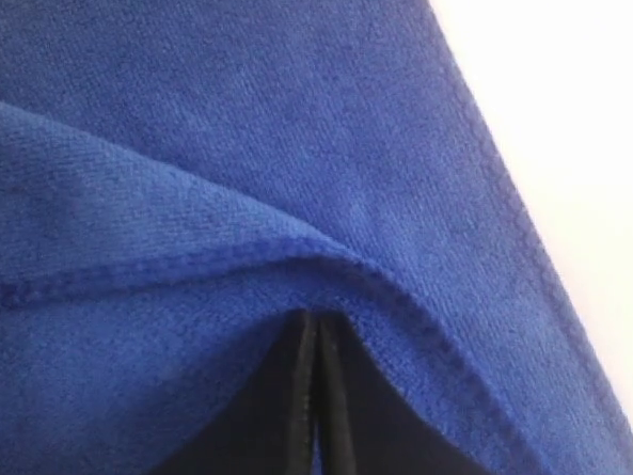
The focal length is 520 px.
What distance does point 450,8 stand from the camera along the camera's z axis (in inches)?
4.76

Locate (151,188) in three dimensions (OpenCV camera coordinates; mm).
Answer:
(-36, -11, 113)

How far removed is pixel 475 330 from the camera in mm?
119

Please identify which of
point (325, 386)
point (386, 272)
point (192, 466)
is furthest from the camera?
point (386, 272)

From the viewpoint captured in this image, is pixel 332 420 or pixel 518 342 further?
pixel 518 342

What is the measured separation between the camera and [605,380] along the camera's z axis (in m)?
0.124

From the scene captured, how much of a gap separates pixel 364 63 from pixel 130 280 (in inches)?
2.75

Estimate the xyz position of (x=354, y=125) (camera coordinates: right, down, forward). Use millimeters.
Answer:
(9, -25, 118)

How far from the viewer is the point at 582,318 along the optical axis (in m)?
0.125

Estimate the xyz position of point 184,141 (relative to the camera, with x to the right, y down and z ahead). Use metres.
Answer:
(-0.029, -0.021, 0.114)

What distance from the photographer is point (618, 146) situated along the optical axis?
0.124 metres

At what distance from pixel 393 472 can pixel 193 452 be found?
0.025m

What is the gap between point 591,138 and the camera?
0.405ft

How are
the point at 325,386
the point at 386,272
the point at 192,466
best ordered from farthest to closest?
1. the point at 386,272
2. the point at 325,386
3. the point at 192,466

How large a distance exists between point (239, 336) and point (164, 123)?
0.162 feet

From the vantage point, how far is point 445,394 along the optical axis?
11.9 cm

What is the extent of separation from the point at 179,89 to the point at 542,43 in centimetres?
8.4

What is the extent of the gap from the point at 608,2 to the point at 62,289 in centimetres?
13.9

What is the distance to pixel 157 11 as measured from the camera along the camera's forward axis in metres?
0.115

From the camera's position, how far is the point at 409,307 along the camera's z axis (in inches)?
4.59

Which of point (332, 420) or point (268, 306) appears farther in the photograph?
point (268, 306)

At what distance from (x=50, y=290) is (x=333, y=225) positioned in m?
0.061

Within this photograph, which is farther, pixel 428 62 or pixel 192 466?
pixel 428 62
